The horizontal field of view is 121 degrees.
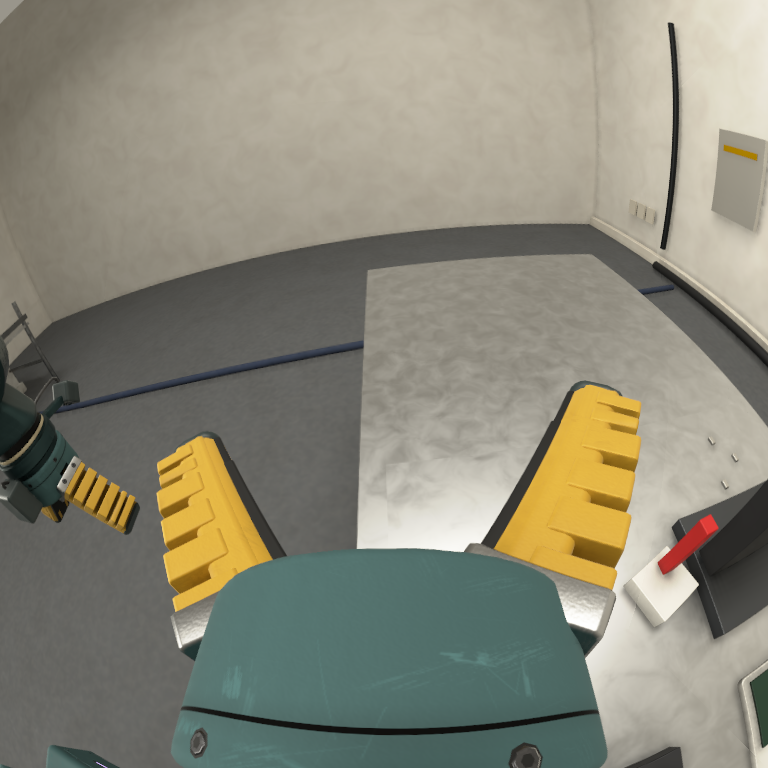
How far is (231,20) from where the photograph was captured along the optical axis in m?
2.56

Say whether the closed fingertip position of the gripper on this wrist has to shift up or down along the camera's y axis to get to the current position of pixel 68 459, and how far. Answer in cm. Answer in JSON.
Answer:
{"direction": "down", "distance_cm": 4.6}

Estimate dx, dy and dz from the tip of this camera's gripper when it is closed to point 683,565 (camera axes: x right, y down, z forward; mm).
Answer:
(452, 255, 250)

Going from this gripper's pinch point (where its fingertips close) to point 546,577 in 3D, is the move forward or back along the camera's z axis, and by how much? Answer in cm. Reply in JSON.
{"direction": "back", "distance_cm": 7.0}

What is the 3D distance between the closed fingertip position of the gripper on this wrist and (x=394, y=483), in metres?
0.54

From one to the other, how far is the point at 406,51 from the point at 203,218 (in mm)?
3507

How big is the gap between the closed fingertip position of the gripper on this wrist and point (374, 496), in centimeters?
52.9

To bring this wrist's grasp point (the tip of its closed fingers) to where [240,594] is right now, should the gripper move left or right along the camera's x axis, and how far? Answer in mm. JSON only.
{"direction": "left", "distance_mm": 23}

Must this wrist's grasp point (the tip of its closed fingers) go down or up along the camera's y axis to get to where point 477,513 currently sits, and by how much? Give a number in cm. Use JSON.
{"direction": "down", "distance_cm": 19.3}

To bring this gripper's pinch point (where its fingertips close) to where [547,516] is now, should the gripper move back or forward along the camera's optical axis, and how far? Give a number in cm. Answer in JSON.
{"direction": "back", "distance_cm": 5.5}

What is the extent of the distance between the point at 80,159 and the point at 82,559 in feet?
18.62

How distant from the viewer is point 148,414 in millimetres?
2285

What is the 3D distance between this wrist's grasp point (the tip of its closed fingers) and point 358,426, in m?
1.85

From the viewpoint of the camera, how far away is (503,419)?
711 millimetres

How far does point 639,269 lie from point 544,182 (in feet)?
6.20

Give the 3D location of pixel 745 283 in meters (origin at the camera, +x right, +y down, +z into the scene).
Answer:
(3.149, -0.876, 1.937)

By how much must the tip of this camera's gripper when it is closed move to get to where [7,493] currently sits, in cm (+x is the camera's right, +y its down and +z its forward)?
(-30.9, 6.8, 5.3)

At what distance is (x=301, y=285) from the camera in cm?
361.8

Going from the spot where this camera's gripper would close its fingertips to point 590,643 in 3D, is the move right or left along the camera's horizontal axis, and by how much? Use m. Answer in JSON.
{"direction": "right", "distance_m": 0.028}

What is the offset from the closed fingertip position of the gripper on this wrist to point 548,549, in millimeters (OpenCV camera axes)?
(26, 8, -62)
